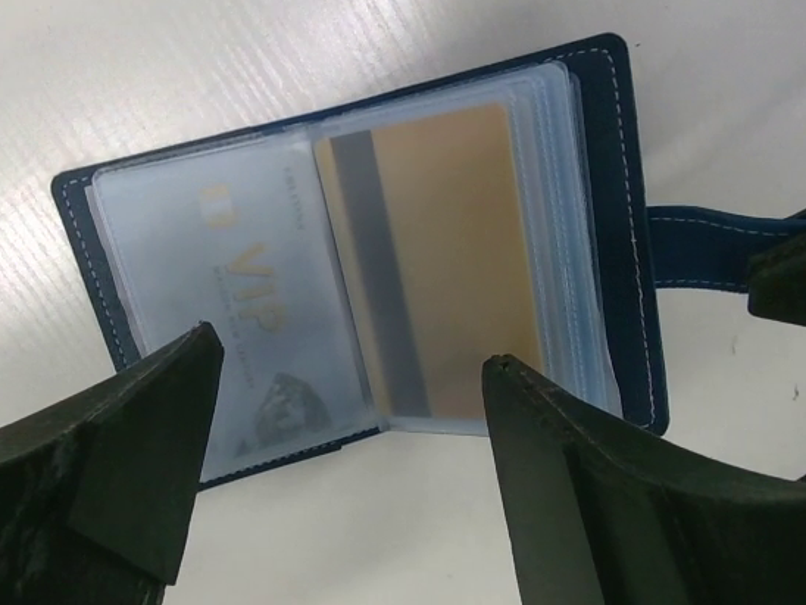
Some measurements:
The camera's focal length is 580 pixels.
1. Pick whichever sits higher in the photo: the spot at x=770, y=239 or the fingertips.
The spot at x=770, y=239.
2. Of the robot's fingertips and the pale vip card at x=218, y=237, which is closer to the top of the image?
The pale vip card at x=218, y=237.
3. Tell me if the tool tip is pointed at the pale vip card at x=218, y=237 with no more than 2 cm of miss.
no
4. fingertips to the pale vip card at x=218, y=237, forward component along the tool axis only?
Approximately 0.037 m.
